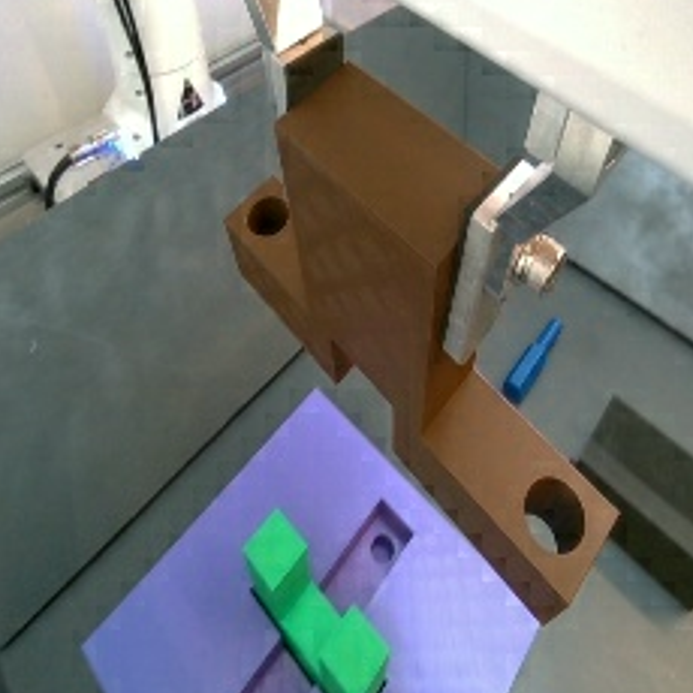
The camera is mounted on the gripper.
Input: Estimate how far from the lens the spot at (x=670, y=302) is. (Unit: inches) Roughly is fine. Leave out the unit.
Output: 21
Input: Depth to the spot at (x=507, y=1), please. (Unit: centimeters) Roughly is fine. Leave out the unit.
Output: 7
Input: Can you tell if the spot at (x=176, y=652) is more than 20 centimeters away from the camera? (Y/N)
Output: Y
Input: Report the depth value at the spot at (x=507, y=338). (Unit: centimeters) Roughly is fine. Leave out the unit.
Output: 54
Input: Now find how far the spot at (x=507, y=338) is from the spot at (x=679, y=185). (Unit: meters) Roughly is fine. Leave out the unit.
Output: 0.24
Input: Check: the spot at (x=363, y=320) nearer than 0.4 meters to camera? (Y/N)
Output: Y
